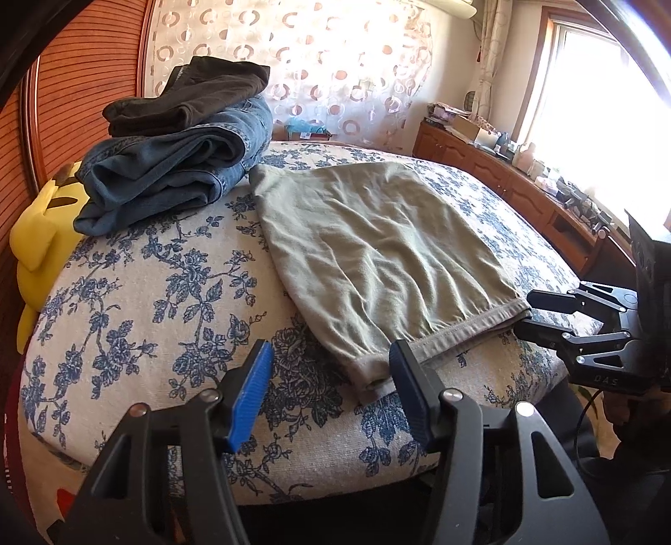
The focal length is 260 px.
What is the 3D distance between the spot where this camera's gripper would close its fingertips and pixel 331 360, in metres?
0.01

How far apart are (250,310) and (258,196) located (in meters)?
0.12

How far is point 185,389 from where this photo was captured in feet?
0.35

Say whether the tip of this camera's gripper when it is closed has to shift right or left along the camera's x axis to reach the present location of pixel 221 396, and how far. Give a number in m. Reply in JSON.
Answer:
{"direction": "left", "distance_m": 0.036}

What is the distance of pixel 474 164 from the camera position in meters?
1.47

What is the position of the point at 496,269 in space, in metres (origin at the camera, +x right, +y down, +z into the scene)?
(0.148, -0.008, 0.201)

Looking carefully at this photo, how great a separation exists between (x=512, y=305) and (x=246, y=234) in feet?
0.73

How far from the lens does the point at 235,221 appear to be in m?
0.21

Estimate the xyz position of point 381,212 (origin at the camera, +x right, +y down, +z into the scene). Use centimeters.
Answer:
(4.7, -6.7, 25.2)

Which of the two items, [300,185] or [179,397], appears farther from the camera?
[300,185]

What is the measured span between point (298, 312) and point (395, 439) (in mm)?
94

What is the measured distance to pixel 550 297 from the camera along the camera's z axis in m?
0.17

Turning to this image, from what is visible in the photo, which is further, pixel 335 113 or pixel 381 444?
pixel 335 113

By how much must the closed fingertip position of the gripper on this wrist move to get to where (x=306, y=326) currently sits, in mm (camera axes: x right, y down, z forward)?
(-16, -6, 21)

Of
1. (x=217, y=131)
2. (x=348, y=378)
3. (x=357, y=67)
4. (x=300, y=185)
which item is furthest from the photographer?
(x=357, y=67)

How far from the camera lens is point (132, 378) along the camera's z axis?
100 mm

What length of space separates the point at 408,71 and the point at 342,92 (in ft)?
1.97

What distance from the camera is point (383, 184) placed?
0.29m

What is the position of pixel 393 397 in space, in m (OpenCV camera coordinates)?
(0.032, 0.064, 0.127)

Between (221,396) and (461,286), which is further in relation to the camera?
(461,286)

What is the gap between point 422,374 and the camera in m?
0.09

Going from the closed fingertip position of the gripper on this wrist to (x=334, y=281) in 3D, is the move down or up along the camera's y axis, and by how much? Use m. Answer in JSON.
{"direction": "up", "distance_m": 0.033}

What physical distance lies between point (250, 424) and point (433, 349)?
0.349ft

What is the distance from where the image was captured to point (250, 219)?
0.22 m

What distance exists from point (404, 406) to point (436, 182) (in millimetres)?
411

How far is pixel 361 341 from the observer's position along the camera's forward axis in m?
0.13

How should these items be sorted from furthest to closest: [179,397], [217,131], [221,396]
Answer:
1. [217,131]
2. [179,397]
3. [221,396]
